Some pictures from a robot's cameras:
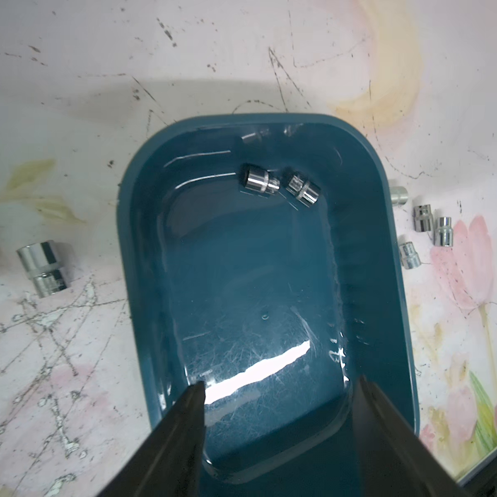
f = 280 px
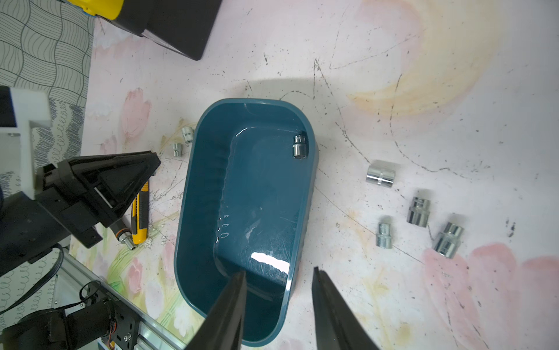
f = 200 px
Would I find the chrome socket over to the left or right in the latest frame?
Right.
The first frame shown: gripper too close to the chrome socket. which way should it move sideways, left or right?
Right.
